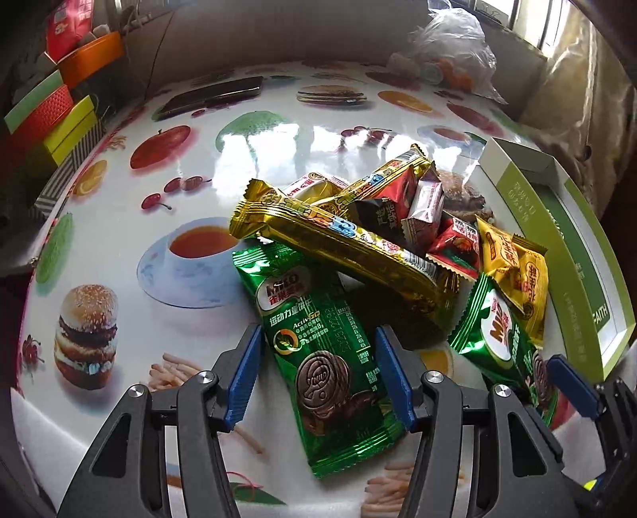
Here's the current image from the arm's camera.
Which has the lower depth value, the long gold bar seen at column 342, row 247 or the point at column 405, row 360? Between the long gold bar seen at column 342, row 247 and the point at column 405, row 360, the one that comes first in depth is the point at column 405, row 360.
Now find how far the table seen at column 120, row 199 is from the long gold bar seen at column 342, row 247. Between the long gold bar seen at column 342, row 247 and the table seen at column 120, row 199, the distance is 22.6 cm.
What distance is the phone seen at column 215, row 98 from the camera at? The phone seen at column 215, row 98 has a depth from the camera of 26.3 cm.
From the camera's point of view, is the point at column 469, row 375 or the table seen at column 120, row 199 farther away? Measured from the camera, the farther of the table seen at column 120, row 199 and the point at column 469, row 375 is the table seen at column 120, row 199.
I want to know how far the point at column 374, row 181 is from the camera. The camera depth at the point at column 374, row 181 is 14.1 cm.
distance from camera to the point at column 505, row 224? The distance from the camera to the point at column 505, row 224 is 16.5 cm.
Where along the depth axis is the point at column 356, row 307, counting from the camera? The z-distance from the camera to the point at column 356, row 307 is 13.2 cm.
